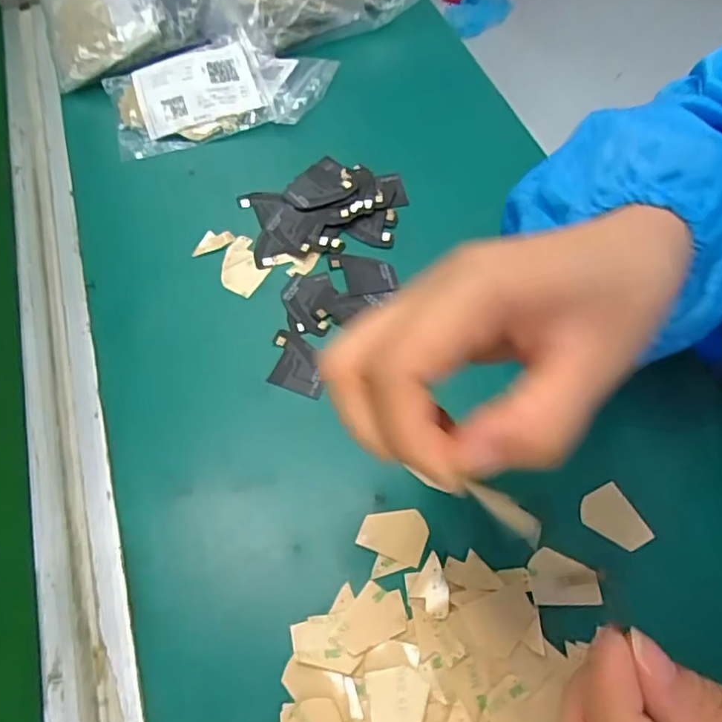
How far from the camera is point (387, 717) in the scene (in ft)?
0.732

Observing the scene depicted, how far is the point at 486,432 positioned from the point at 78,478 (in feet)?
0.696

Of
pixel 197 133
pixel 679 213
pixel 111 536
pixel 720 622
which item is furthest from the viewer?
pixel 197 133

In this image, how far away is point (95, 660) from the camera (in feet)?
0.800

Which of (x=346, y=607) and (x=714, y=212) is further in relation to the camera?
(x=346, y=607)

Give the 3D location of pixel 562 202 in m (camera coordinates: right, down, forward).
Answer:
(0.085, -0.067, 0.251)

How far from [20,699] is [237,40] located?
1.355ft

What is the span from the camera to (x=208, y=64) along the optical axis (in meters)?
0.416

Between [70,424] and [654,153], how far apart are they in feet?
0.960

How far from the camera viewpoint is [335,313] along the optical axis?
0.330m

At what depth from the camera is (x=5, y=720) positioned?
0.253 m

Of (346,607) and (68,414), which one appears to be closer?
(346,607)

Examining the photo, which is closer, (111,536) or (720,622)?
(720,622)

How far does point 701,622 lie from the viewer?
0.797 ft

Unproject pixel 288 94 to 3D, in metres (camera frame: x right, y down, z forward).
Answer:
(-0.051, -0.186, 0.417)

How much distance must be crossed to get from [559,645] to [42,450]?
25.4cm

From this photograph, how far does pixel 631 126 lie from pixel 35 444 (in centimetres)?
30.9

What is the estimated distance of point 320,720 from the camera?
225mm

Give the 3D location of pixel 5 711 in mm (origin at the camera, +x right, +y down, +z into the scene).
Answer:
(-152, 150, 254)

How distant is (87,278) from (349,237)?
6.10 inches

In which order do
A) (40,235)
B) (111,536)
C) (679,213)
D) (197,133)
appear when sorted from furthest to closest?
(197,133) > (40,235) > (111,536) > (679,213)

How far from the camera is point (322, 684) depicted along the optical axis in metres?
0.232

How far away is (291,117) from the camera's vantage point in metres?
0.405
